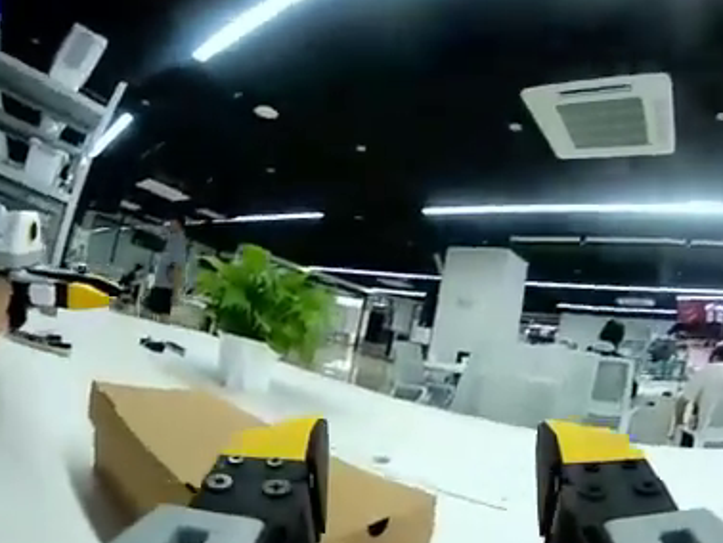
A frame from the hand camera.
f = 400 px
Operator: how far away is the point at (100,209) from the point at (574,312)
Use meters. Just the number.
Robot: 6.74
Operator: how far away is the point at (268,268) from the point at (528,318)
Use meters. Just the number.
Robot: 4.79
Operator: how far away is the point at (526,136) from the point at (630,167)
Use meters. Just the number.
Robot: 0.95
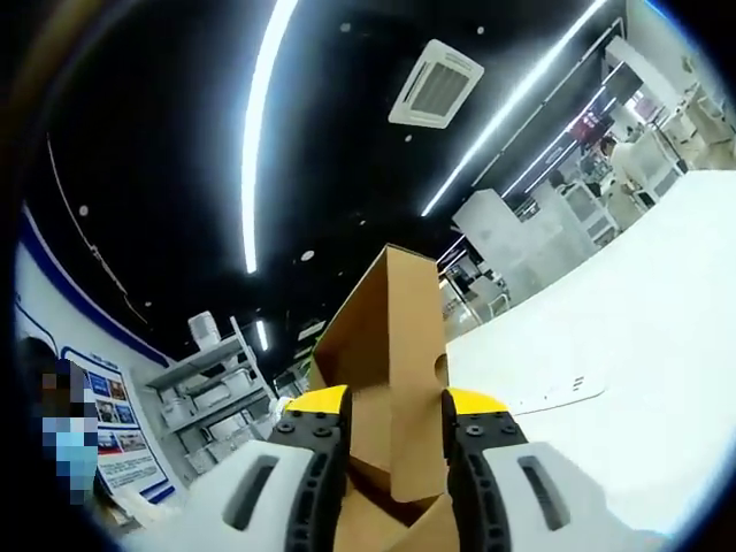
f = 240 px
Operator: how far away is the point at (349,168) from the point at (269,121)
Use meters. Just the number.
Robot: 1.13
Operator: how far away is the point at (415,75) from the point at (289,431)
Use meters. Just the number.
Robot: 2.31
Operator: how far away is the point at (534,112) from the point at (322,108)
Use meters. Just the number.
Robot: 3.78
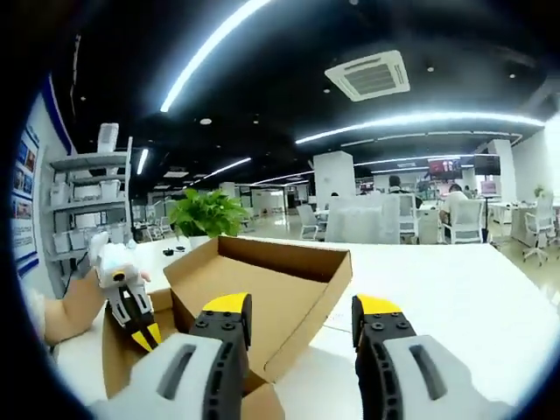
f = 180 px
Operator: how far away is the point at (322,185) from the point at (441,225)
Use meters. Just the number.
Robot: 3.23
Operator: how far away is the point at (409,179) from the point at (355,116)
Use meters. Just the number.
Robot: 2.56
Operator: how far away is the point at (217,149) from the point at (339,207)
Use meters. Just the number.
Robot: 3.92
